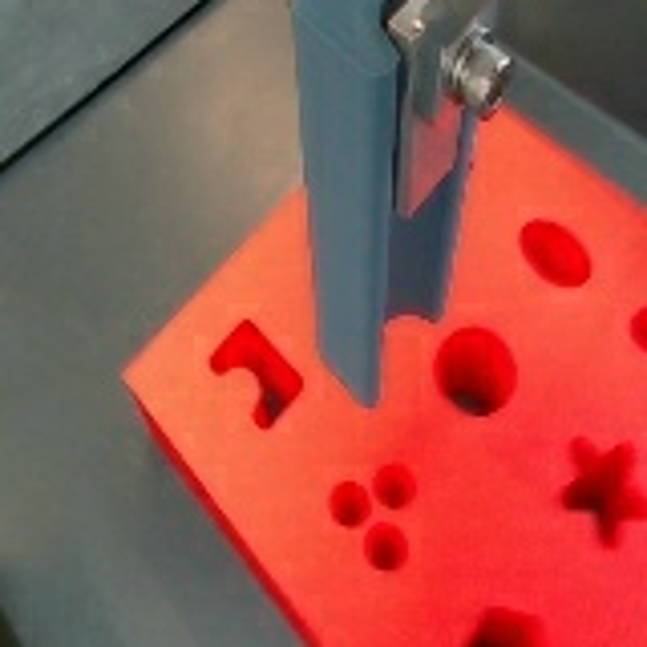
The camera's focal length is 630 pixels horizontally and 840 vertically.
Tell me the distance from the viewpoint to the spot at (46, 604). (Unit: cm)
30.7 cm
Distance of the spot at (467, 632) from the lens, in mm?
244 mm
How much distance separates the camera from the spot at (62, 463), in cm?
33.5 cm
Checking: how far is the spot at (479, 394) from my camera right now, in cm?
32.2 cm
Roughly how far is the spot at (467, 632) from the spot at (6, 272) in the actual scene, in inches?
12.1 in
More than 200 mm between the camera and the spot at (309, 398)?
yes
